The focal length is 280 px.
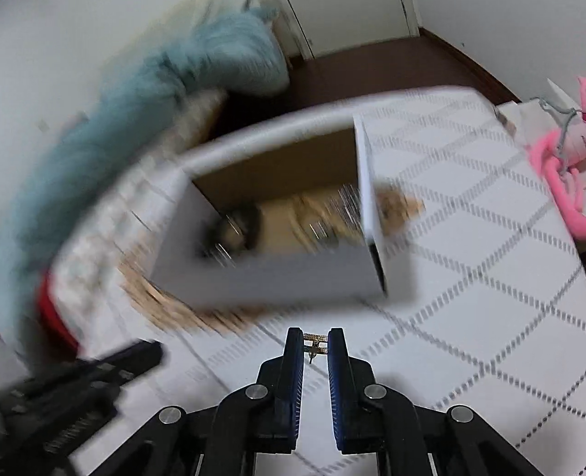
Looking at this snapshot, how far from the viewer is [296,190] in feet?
0.890

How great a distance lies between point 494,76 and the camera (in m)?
0.870

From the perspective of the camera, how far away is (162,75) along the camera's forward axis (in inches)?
22.58

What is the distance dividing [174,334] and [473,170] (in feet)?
1.067

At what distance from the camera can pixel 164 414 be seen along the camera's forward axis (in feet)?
0.195

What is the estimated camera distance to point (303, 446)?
0.147 meters

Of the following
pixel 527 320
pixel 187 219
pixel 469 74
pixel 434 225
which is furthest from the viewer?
pixel 469 74

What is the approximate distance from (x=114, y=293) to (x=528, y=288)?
0.457 metres

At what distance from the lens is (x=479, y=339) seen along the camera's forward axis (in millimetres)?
143

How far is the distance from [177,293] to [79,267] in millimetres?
321

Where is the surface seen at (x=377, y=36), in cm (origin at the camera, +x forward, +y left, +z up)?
(167.5, -59.3, 155.6)

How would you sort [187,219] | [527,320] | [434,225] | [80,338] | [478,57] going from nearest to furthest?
[527,320], [434,225], [187,219], [80,338], [478,57]

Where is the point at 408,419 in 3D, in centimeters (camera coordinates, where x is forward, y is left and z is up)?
(5.6, -2.9, -4.6)

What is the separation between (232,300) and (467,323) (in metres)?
0.175

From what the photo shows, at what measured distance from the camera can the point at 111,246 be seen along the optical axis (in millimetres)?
427

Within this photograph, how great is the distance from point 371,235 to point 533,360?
136 mm

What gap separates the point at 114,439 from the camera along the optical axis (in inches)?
7.82

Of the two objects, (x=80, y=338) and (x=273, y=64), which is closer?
(x=80, y=338)

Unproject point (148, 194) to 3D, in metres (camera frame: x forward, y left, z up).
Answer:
(0.457, 0.261, 0.083)

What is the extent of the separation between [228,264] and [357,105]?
30.2 cm

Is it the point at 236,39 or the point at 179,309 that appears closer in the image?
the point at 179,309

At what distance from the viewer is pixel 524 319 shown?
0.134 metres

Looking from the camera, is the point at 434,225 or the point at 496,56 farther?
the point at 496,56
